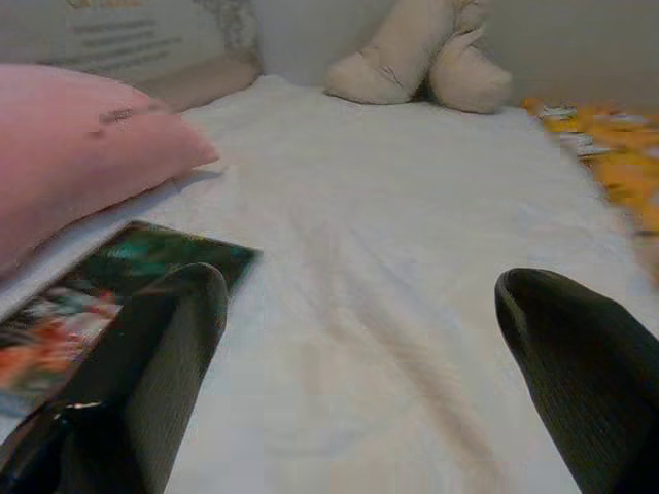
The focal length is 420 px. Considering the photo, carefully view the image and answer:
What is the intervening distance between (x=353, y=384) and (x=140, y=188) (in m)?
0.358

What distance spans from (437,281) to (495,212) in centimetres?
19.5

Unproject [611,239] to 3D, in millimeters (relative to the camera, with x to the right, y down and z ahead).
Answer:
(320, -7, 464)

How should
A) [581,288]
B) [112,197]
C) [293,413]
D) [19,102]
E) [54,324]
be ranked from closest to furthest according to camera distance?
1. [581,288]
2. [293,413]
3. [54,324]
4. [19,102]
5. [112,197]

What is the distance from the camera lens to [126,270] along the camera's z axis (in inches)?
14.07

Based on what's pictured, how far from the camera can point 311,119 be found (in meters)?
0.807

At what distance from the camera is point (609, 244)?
454 millimetres

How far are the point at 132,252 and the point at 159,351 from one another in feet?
1.159

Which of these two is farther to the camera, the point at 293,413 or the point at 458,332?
the point at 458,332

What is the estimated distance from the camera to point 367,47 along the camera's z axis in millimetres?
1067

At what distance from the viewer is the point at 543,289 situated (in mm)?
86

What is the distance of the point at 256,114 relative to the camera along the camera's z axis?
80.0cm

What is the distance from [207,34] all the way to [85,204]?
0.791 metres

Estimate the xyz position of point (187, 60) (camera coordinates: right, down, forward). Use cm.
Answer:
(-32.7, -43.1, 95.9)

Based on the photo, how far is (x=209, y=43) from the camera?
3.432ft

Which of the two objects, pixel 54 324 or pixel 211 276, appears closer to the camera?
pixel 211 276

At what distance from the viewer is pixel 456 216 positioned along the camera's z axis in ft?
1.603

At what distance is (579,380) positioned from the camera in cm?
7.3

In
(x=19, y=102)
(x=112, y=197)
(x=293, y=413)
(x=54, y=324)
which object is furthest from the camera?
(x=112, y=197)

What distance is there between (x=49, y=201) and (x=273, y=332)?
24.8 centimetres

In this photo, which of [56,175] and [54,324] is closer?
[54,324]

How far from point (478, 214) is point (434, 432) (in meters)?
0.318

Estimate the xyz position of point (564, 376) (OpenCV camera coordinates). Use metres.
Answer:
(0.044, 0.025, 0.077)
